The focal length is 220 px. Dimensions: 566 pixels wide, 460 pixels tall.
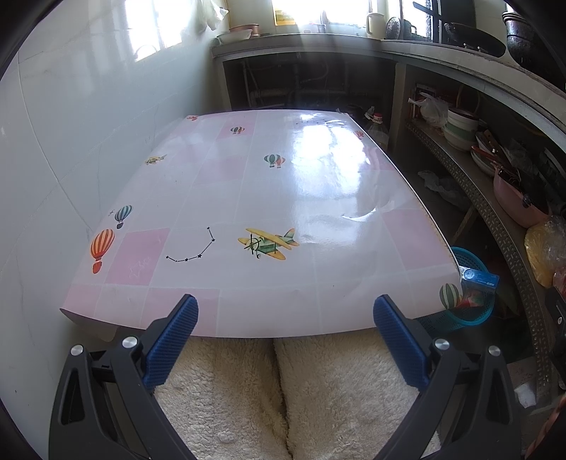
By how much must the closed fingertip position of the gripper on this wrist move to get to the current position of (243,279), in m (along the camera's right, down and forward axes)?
(-0.039, 0.007, 0.083)

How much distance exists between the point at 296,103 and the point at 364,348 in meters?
1.566

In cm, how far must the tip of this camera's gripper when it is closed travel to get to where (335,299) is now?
8.1

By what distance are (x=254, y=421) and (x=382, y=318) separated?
16.2 centimetres

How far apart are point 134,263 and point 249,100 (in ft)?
5.259

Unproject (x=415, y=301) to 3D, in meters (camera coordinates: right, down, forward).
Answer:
(0.130, 0.062, 0.178)

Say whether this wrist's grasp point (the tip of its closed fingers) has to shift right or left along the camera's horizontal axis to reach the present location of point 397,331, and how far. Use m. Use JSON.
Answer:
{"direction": "right", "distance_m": 0.050}

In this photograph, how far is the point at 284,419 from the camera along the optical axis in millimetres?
167

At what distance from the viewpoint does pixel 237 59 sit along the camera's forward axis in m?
1.084

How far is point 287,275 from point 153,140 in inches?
23.98

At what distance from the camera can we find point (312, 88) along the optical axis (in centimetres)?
121.9

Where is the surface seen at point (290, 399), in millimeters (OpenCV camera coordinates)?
(7, 153, 165)

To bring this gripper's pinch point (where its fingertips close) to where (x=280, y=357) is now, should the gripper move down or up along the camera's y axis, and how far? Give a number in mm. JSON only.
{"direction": "down", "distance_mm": 79}

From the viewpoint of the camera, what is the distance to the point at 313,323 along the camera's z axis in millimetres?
179

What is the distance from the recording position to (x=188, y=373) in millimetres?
168

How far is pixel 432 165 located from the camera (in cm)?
101.8

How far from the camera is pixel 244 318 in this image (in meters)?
0.186

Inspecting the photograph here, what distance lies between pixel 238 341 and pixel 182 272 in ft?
0.322

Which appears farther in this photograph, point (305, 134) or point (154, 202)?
point (305, 134)

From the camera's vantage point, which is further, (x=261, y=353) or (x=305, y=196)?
(x=305, y=196)

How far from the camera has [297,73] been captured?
114.7 centimetres

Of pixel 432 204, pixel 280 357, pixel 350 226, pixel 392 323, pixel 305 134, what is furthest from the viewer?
pixel 432 204

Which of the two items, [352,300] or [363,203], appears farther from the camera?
[363,203]

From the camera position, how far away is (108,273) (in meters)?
0.230

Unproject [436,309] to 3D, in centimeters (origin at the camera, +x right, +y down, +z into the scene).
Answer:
(15.4, 7.2, 17.0)

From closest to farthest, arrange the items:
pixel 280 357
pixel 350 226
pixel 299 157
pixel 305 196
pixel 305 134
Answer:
pixel 280 357 < pixel 350 226 < pixel 305 196 < pixel 299 157 < pixel 305 134

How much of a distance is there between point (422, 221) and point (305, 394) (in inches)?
9.72
